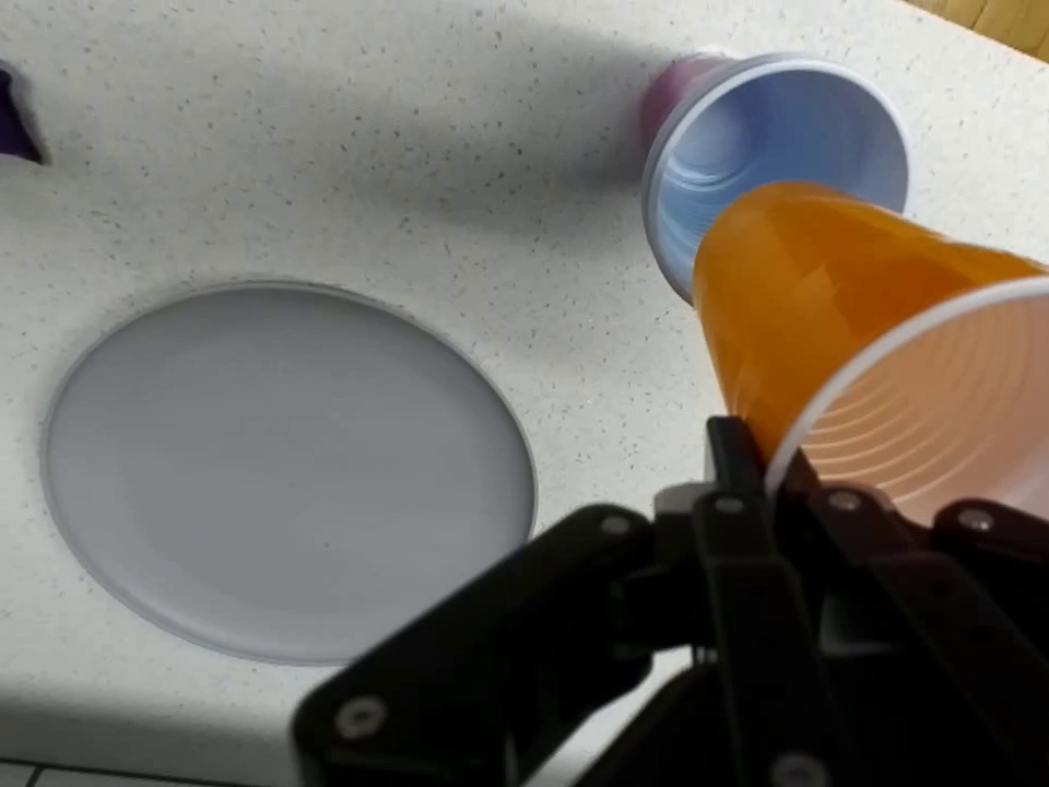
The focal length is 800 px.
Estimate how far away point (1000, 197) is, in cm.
41.6
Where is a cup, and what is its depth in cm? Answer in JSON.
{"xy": [755, 121], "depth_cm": 36.6}
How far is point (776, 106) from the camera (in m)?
0.349
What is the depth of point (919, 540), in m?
0.124
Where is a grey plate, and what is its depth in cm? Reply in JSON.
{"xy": [290, 473], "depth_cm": 45.7}
